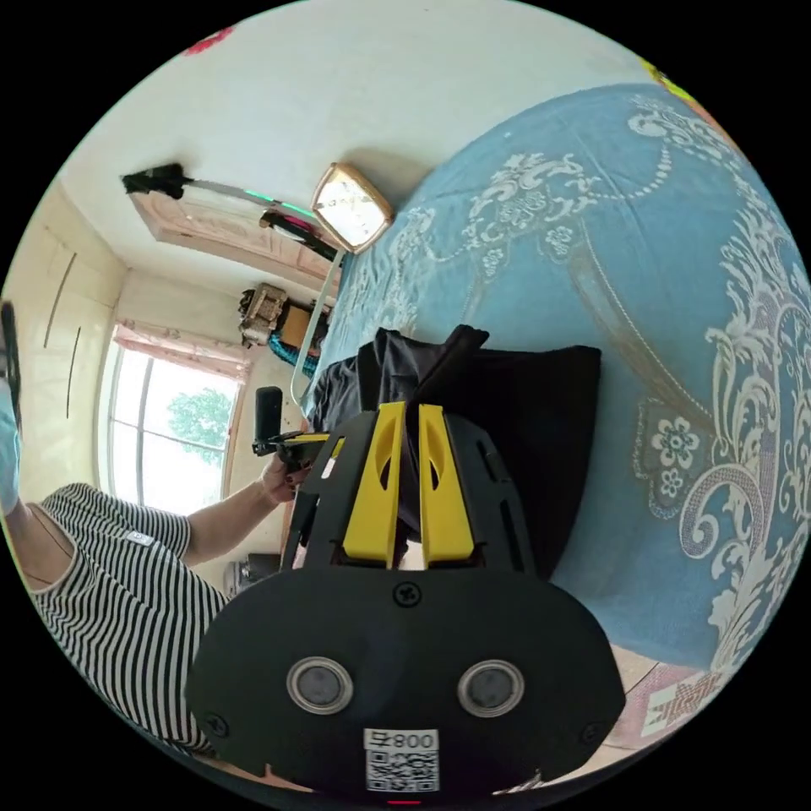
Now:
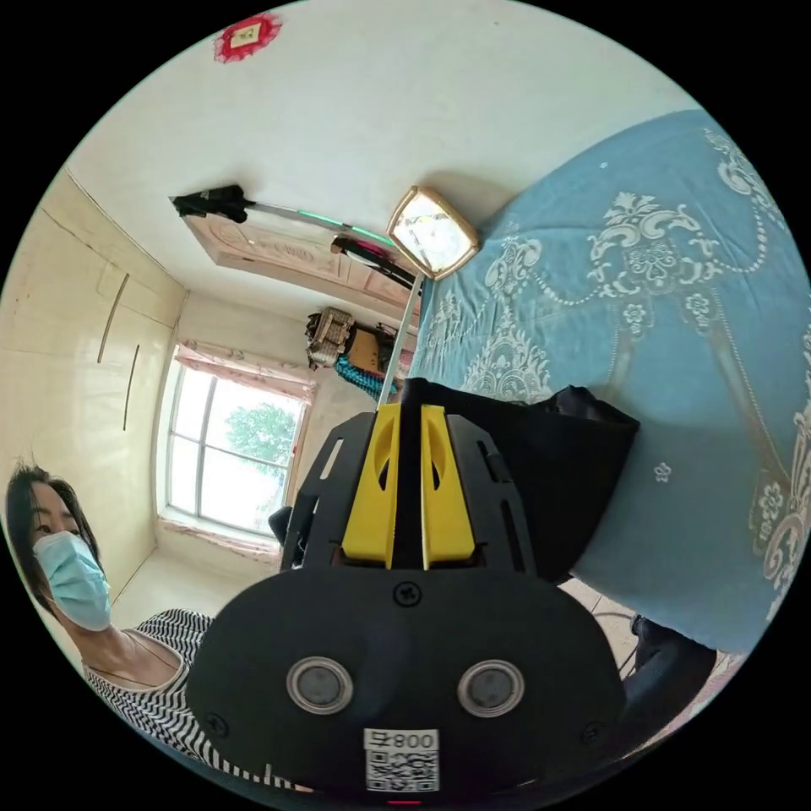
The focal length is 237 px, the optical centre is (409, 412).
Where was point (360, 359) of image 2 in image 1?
[292, 336]
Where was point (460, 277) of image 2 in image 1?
[374, 250]
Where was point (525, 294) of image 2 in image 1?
[413, 258]
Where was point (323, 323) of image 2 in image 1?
[256, 299]
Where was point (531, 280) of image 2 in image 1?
[420, 245]
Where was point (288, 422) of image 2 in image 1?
[223, 403]
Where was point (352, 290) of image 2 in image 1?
[285, 265]
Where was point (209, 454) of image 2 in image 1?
[148, 439]
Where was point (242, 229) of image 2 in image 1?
[181, 205]
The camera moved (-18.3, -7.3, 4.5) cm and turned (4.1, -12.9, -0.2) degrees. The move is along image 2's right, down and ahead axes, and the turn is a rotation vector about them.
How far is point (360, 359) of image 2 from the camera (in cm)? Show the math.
Match in image 1: (292, 336)
Lens distortion: too large to triangulate
Depth: about 285.9 cm
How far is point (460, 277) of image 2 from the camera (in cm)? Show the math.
Match in image 1: (374, 250)
Lens distortion: too large to triangulate
Depth: about 101.6 cm
